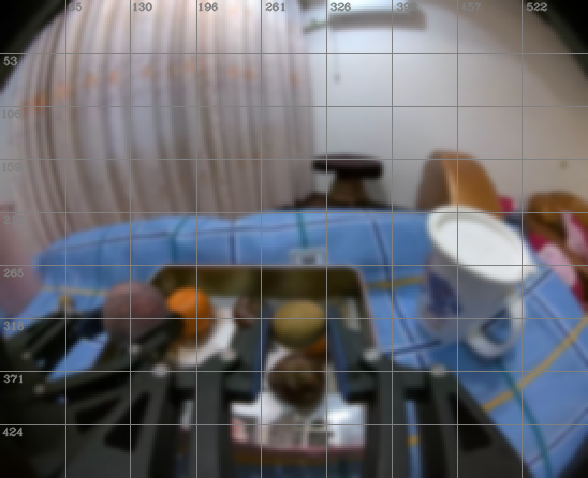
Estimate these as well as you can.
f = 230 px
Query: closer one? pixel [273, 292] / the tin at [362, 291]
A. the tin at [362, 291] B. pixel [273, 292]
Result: A. the tin at [362, 291]
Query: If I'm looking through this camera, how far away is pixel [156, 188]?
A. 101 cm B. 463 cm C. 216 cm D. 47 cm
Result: A. 101 cm
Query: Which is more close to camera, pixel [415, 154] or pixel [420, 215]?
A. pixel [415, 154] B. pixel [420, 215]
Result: B. pixel [420, 215]
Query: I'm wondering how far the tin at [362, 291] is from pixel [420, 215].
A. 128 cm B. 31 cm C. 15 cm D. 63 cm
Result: C. 15 cm
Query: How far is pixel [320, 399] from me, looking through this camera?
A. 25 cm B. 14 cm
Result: B. 14 cm
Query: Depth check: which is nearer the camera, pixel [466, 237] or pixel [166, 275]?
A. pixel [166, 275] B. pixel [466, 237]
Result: B. pixel [466, 237]
